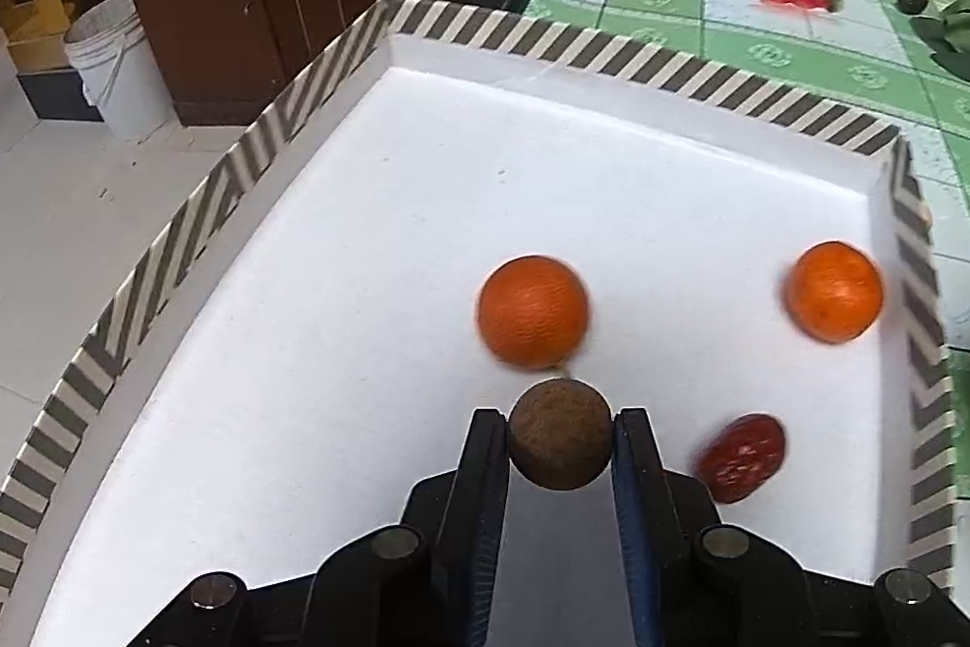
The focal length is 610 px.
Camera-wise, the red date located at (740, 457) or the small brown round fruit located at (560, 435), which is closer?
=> small brown round fruit
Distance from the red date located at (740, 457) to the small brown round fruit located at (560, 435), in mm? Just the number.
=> 62
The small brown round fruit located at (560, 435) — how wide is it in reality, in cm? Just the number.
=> 2.0
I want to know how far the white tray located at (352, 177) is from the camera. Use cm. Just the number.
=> 21.2
